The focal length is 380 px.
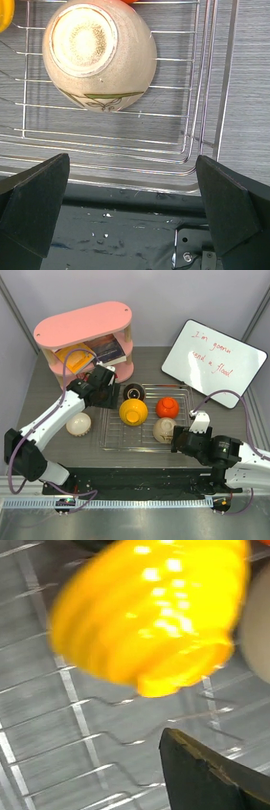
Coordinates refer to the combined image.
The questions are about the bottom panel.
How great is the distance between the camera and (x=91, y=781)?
33.6cm

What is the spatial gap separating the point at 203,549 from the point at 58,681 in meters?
0.167

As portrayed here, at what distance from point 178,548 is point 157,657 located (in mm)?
53

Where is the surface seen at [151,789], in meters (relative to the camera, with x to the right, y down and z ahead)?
(0.015, 0.109, 0.360)

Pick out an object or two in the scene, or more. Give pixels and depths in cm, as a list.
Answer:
- yellow bowl (153, 606): 18.2 cm

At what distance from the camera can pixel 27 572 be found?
0.278m

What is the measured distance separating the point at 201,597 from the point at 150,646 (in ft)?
0.111

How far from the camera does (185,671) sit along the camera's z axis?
0.684ft

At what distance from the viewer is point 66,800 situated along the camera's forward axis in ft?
1.090

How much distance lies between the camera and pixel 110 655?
0.193 m

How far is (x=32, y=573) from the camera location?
279 millimetres

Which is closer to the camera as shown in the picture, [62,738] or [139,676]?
[139,676]

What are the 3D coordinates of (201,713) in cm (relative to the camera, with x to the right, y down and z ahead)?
(6.0, 3.6, 35.9)

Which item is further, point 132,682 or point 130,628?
point 132,682

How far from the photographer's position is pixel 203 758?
0.357ft

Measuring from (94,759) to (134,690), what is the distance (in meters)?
0.071

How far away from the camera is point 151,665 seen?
0.199m

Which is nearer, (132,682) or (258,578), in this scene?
(132,682)
